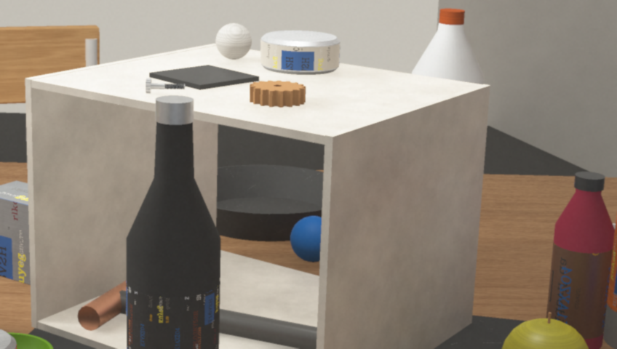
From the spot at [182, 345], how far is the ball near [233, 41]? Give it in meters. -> 0.5
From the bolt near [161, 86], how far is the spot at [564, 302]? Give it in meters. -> 0.5
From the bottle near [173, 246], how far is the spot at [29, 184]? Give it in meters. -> 0.3
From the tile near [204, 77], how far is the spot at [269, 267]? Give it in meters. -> 0.3
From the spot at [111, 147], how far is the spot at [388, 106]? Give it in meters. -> 0.3
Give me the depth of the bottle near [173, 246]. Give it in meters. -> 0.9
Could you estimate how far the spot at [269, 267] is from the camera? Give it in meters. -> 1.4
